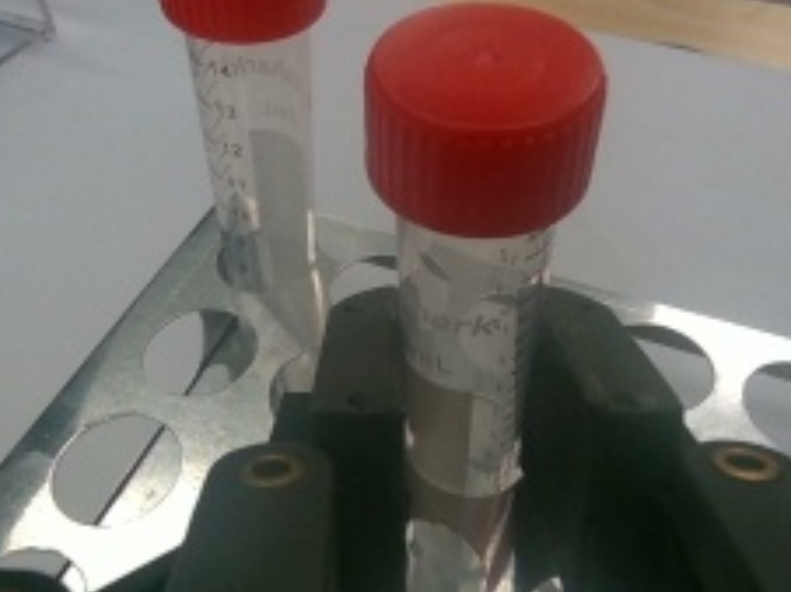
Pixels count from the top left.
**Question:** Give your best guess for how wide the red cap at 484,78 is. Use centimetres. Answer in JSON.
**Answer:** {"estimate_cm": 1.8}

